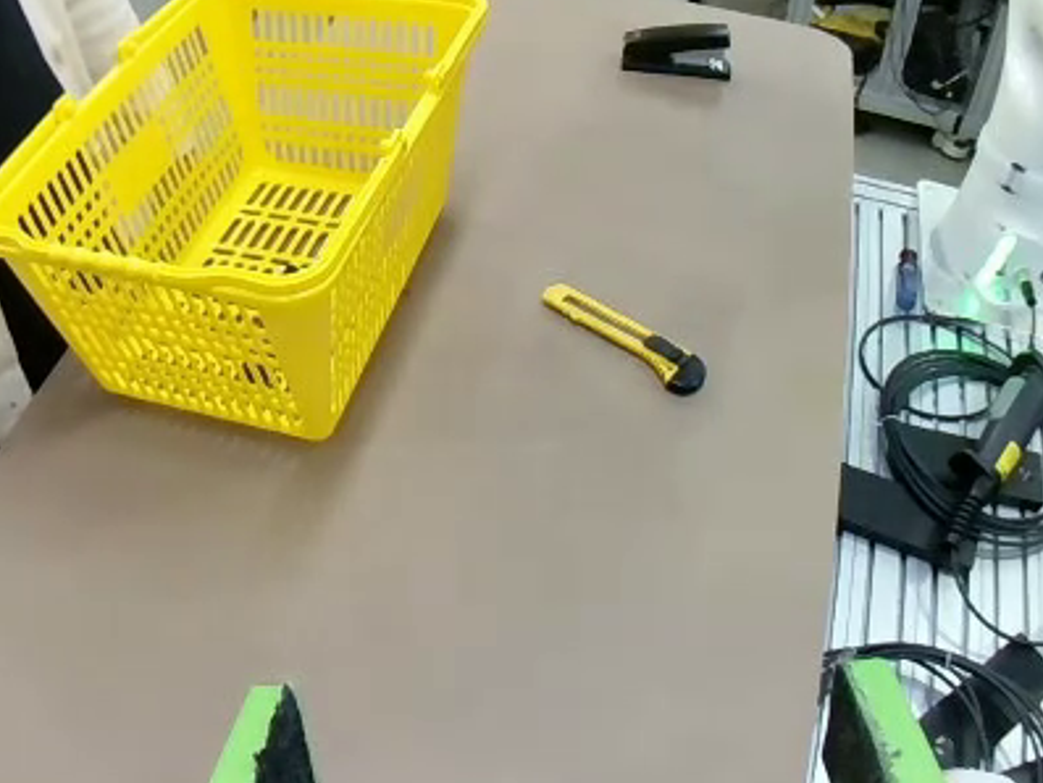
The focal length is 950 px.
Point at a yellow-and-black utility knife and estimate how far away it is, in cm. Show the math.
Pixel: (681, 369)
Edges: (545, 296), (702, 383)
Size in pixels = √((702 - 545)² + (383 - 296)²) = 179 px
Actual size ≈ 14.1 cm
Depth = focal length · actual size / size in pixels = 950 · 14.1 / 179 = 74.8 cm
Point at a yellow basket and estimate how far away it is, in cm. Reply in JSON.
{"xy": [219, 216], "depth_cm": 78.2}
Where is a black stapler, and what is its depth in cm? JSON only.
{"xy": [658, 51], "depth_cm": 95.9}
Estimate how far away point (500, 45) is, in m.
0.998
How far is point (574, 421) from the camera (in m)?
0.672
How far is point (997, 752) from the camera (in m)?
0.644
